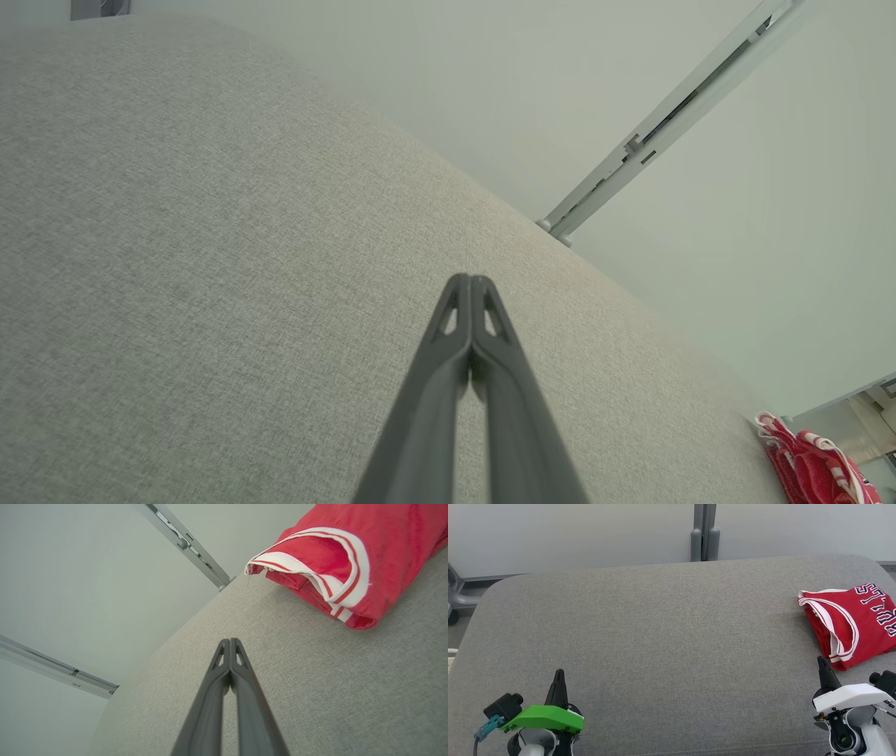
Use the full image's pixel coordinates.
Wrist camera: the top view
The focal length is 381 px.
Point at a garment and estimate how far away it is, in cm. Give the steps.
Pixel: (823, 490)
Opposite edges: (790, 502), (860, 472)
Size in the image = √((860 − 790)² + (502 − 472)²) = 76 px
Real size ≈ 8.0 cm
Distance from the camera = focal length × real size / size in the image = 381 × 8.0 / 76 = 40.1 cm
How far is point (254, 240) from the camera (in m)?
0.223
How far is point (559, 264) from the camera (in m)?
0.447
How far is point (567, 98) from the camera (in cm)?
73.5
